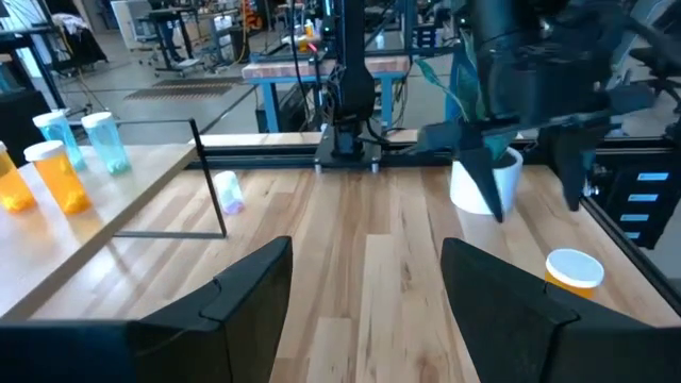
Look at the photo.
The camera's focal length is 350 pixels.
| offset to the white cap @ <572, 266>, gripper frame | Right: 206 millimetres, down: 118 millimetres, forward: 184 millimetres. |
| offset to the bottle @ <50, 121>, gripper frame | Left: 330 millimetres, up: 3 millimetres, forward: 279 millimetres. |
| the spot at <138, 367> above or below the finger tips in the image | Below. |
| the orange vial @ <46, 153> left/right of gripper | Left. |
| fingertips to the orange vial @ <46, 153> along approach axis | 186 millimetres. |
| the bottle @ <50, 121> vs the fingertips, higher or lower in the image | Higher. |
